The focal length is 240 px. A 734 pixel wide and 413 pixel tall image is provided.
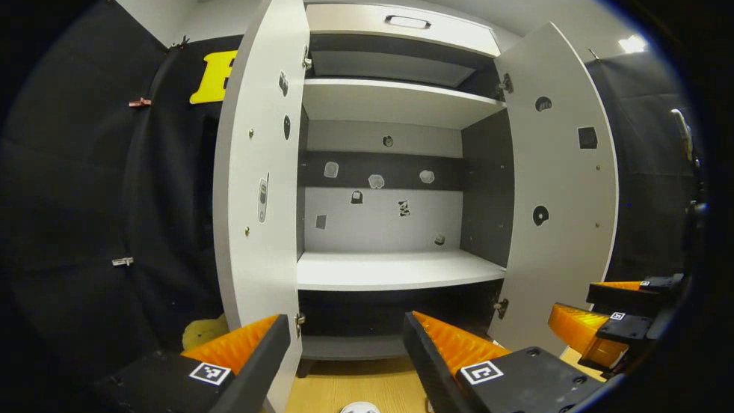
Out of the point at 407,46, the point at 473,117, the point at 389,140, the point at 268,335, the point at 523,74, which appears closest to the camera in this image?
the point at 268,335

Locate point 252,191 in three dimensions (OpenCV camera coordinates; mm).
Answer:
(-110, -16, 210)

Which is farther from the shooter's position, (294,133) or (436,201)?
(436,201)

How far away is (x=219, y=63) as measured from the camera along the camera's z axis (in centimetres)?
69.9

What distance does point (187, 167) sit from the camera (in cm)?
69.6

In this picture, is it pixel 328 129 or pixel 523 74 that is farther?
pixel 328 129

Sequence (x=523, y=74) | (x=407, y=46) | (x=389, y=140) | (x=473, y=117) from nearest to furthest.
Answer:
(x=523, y=74), (x=407, y=46), (x=473, y=117), (x=389, y=140)

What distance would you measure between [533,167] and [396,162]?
0.405 meters

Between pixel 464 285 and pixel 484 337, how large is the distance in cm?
20.5

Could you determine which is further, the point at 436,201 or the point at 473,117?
the point at 436,201

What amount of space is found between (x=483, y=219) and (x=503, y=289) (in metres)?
0.222

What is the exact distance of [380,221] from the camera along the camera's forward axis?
702 mm

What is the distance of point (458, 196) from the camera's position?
0.732 metres

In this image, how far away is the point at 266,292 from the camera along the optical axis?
24.4 centimetres

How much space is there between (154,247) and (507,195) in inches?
46.41

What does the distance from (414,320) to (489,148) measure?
1.914ft

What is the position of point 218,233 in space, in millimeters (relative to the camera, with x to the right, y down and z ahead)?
(-115, 24, 160)

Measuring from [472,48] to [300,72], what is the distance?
1.505ft

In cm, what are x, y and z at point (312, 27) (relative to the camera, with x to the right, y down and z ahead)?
(-11.9, -49.4, 41.0)

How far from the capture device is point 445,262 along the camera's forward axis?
553mm

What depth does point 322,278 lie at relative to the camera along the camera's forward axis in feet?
1.420

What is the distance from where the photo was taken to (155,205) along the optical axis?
65.0 cm

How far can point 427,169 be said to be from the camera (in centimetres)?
71.8
